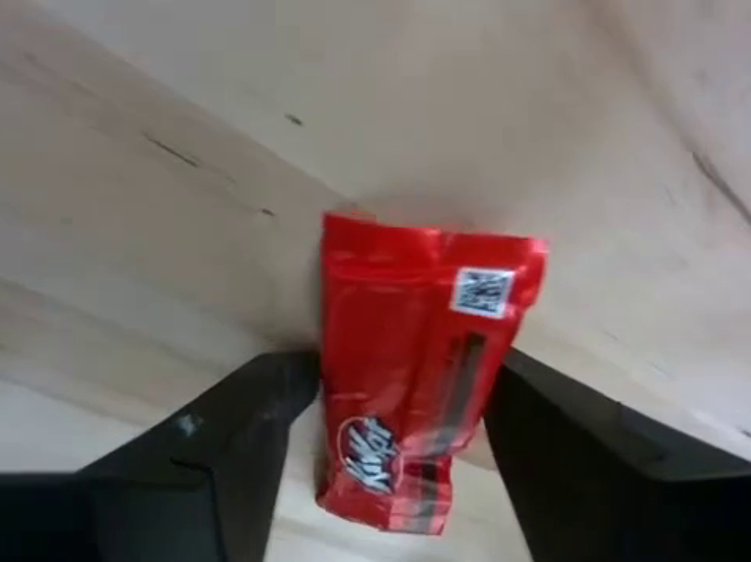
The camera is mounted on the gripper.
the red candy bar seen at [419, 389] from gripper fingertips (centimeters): 2
